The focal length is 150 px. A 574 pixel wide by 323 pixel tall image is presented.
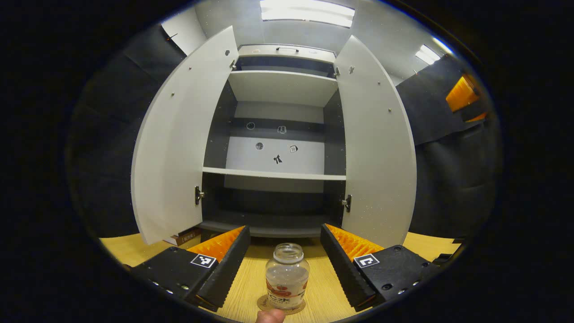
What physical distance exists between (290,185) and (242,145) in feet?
1.014

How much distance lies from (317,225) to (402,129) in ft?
1.439

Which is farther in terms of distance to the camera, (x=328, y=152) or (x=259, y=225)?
(x=328, y=152)

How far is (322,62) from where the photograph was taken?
1.644 feet

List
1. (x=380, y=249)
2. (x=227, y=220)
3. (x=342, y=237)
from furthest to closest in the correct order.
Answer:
1. (x=227, y=220)
2. (x=342, y=237)
3. (x=380, y=249)

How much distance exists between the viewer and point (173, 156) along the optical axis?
0.737 feet

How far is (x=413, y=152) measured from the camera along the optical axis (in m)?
0.183

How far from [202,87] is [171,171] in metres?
0.251

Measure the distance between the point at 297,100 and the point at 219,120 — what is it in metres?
0.396

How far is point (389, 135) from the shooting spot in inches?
9.80

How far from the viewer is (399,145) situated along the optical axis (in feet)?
0.718

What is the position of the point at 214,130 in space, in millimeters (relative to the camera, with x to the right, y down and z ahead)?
(-265, -134, 450)

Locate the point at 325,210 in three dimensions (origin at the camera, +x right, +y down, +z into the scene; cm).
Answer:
(15.6, 22.7, 59.3)

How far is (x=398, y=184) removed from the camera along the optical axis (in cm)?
21.6

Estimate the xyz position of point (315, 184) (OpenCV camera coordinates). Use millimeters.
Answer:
(121, 108, 666)

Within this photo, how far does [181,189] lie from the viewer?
257 millimetres

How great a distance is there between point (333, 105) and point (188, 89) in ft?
1.846

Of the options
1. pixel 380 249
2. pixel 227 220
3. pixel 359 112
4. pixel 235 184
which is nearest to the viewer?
pixel 380 249

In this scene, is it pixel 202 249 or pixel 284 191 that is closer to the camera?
pixel 202 249

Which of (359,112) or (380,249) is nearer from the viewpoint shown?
(380,249)

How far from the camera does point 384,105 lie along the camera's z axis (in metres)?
0.251

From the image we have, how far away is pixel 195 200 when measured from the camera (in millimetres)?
320

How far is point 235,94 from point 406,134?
27.32 inches
